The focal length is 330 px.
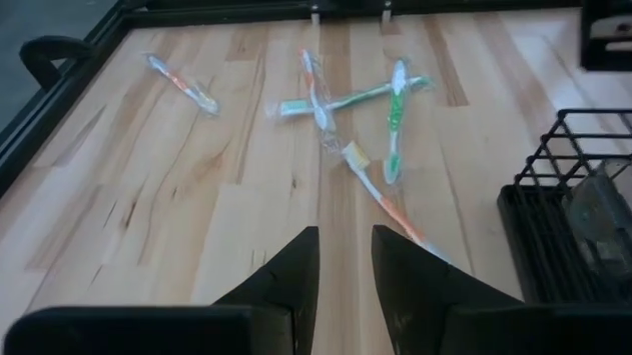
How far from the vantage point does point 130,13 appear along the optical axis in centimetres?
52.5

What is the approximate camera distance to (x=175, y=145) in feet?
1.17

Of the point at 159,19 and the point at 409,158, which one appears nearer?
the point at 409,158

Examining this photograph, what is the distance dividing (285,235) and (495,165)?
209mm

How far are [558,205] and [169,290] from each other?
0.33 m

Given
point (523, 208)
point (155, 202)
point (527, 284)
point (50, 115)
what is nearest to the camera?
point (527, 284)

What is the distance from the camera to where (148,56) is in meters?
0.47

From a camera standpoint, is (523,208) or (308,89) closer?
(523,208)

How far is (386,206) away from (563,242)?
0.452ft

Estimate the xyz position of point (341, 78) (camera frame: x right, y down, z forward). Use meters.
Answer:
(0.031, -0.125, 0.410)

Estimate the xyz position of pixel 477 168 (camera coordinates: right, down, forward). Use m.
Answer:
(0.154, -0.009, 0.308)

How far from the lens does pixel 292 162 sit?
1.083ft

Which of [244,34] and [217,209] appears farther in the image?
[244,34]

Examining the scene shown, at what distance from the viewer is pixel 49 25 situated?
2377 mm

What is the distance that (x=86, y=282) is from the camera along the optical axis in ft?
0.87

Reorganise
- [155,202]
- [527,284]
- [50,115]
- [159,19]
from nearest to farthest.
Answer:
[527,284] < [155,202] < [50,115] < [159,19]

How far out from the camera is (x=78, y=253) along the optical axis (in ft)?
0.93

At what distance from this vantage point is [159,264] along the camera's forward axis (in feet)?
0.89

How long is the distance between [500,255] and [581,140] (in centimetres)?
16.9

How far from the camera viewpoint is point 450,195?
0.29 meters

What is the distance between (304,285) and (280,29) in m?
0.50

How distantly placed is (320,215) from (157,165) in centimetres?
18.3

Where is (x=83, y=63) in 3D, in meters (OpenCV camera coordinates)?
(-0.320, -0.157, 0.446)
